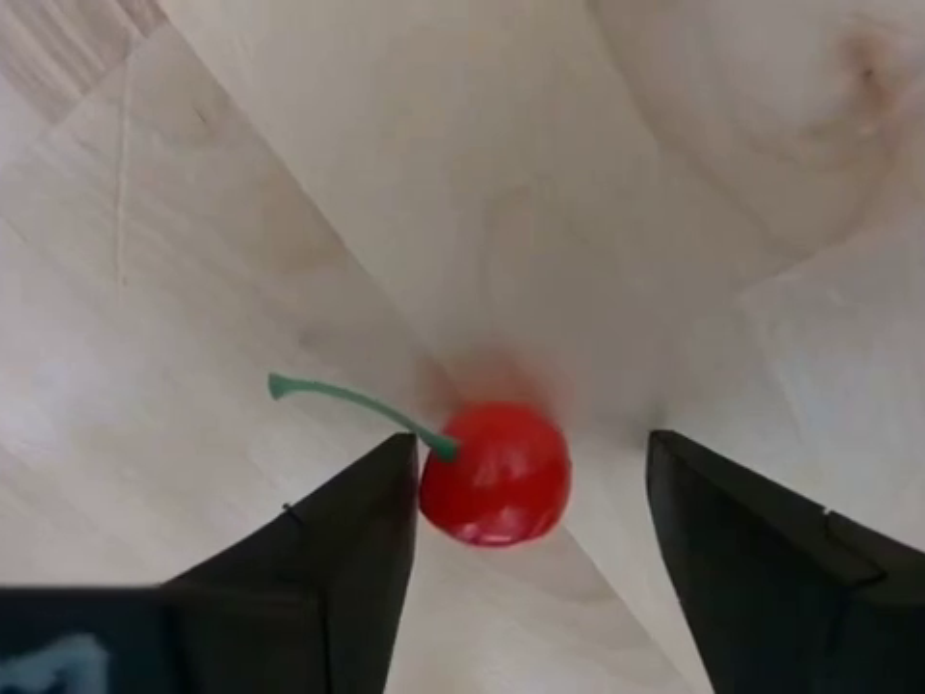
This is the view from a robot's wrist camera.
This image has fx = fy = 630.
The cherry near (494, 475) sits 0.8 cm from the gripper's fingertips.
